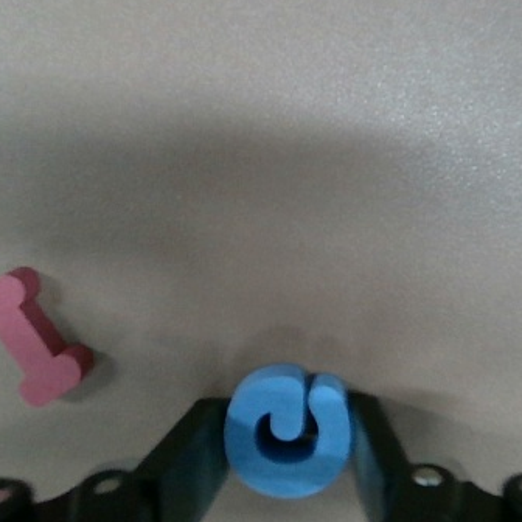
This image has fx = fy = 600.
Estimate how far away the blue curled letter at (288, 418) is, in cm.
13.1
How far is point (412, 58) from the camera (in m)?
0.140
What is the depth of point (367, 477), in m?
0.131
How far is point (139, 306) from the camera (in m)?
0.147
